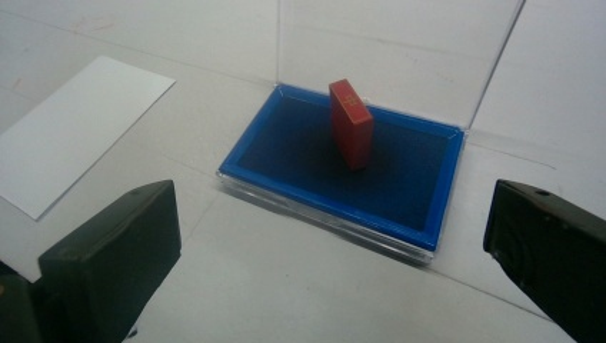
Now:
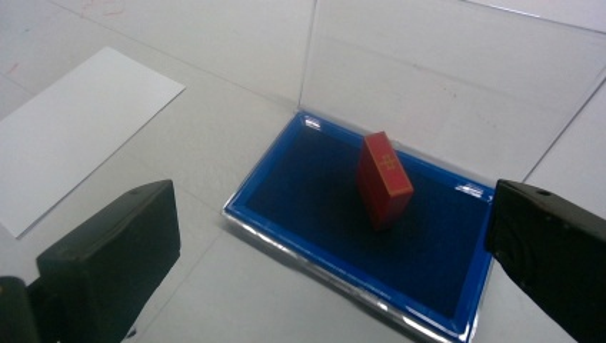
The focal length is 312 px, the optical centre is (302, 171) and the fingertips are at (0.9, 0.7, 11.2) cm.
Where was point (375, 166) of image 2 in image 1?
[341, 106]
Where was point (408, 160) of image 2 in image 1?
[376, 112]
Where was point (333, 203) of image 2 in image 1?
[314, 154]
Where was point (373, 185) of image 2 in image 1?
[342, 124]
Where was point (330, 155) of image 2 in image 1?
[308, 116]
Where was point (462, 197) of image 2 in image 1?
[424, 137]
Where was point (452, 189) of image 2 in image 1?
[416, 131]
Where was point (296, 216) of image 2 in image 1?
[282, 168]
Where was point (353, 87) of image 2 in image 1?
[324, 62]
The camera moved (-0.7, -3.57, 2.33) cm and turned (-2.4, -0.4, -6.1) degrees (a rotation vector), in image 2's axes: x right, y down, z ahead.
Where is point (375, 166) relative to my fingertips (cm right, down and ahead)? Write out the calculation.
Same point in image 1: (341, 106)
Lens distortion: small
Without the rotation = (341, 106) rotated by (2.4, 0.4, 6.1) degrees = (351, 97)
Disparity in y = 97 − 166 = -69 px
Pixels from centre = 97 − 171 = -74 px
Depth = (focal length × move down − pixels from centre × move ahead) / disparity = (312 × (-3.57) − (-74) × 2.33) / (-69) = (-1113.84 − (-172.42)) / (-69) = -941.42 / (-69) = 13.6 cm
Right of the camera = (x − centre x) × depth / focal length = (375 − 302) × 13.6 / 312 = 3.2 cm
Down from the camera = (y − centre y) × depth / focal length = (166 − 171) × 13.6 / 312 = -0.2 cm
From the fingertips = (right, down, depth) − fingertips = (3.2, -0.2, 13.6) − (0.9, 0.7, 11.2) = (2.3, -0.9, 2.4) cm
Between the fingers? no
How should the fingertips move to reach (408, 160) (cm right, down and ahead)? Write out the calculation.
Same point in image 1: (376, 112)
Lens distortion: small
Without the rotation = (376, 112) rotated by (2.4, 0.4, 6.1) degrees = (386, 107)
Disparity in y = 107 − 160 = -53 px
Pixels from centre = 107 − 171 = -64 px
Depth = (focal length × move down − pixels from centre × move ahead) / disparity = (312 × (-3.57) − (-64) × 2.33) / (-53) = (-1113.84 − (-149.12)) / (-53) = -964.72 / (-53) = 18.2 cm
Right of the camera = (x − centre x) × depth / focal length = (408 − 302) × 18.2 / 312 = 6.2 cm
Down from the camera = (y − centre y) × depth / focal length = (160 − 171) × 18.2 / 312 = -0.6 cm
From the fingertips = (right, down, depth) − fingertips = (6.2, -0.6, 18.2) − (0.9, 0.7, 11.2) = (5.3, -1.3, 7.0) cm
Between the fingers? no
